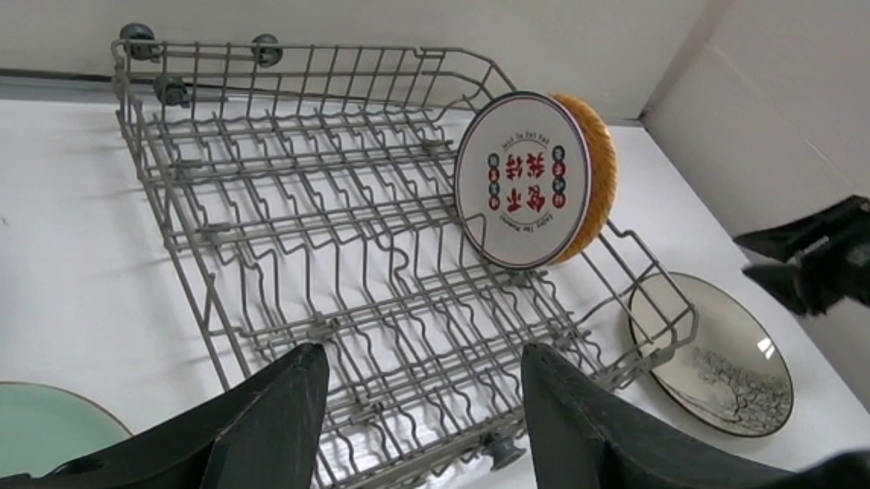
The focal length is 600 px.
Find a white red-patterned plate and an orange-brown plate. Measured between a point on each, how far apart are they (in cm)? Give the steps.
White red-patterned plate: pixel (521, 181), depth ~ 60.9 cm
Orange-brown plate: pixel (600, 167), depth ~ 56.2 cm
Offset across the image ~ 6.9 cm
Depth offset = 60.9 - 56.2 = 4.7 cm
Distance = sqrt(offset across the image**2 + depth offset**2) = sqrt(6.9**2 + 4.7**2) = 8.3 cm
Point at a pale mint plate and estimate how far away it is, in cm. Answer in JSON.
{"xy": [15, 424], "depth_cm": 38.1}
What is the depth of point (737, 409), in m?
0.64
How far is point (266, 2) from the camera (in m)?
0.61
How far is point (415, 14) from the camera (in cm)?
69.5
